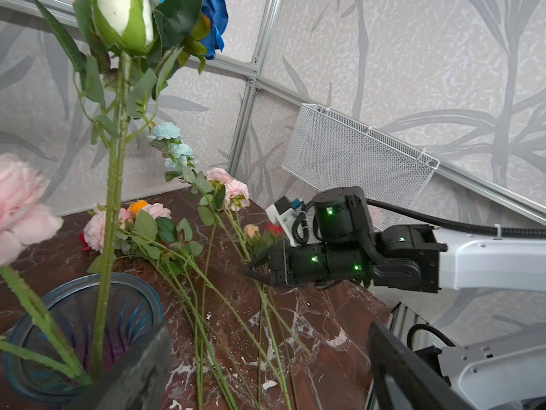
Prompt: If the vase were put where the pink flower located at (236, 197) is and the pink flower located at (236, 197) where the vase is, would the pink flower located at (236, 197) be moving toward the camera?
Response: yes

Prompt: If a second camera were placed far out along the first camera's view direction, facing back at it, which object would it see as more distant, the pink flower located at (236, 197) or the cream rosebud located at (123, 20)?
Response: the cream rosebud

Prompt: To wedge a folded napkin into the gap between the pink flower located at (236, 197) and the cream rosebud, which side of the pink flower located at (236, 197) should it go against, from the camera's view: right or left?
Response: left

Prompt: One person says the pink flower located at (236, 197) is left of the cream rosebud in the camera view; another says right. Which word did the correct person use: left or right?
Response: right

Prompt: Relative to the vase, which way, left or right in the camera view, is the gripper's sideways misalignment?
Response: right

